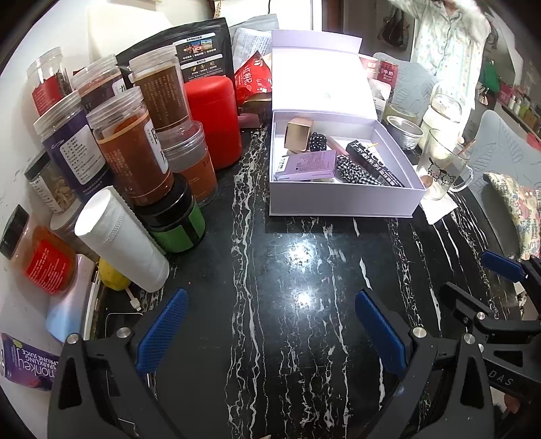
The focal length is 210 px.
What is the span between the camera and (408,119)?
410mm

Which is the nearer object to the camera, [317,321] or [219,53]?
[317,321]

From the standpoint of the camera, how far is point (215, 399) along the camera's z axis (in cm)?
14.9

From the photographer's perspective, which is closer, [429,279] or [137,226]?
[137,226]

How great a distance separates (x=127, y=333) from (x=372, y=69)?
2.288 ft

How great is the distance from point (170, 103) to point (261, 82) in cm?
26.5

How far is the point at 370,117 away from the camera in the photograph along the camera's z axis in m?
0.348

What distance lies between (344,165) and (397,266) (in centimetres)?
16.9

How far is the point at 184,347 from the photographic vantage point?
0.182 metres

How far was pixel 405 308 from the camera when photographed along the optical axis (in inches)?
7.55

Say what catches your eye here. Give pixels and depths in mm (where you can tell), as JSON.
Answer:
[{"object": "cartoon glass mug", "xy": [440, 169]}, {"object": "black marble table", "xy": [287, 287], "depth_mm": 221}, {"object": "gold carton", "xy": [298, 135], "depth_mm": 297}, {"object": "green-labelled tub", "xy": [176, 223], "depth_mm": 211}, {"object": "white tube", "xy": [118, 236], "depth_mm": 147}, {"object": "red canister", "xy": [211, 118], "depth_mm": 265}]

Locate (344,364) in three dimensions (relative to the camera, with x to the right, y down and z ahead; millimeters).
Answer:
(76, 137, 166)

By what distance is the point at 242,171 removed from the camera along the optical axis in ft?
1.114

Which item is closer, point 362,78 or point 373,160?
point 373,160

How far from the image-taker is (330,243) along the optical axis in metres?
0.251

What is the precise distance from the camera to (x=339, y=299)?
0.209 m

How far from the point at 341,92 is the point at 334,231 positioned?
12.39 inches

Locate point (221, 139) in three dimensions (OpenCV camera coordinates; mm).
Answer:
(-75, -140, 299)
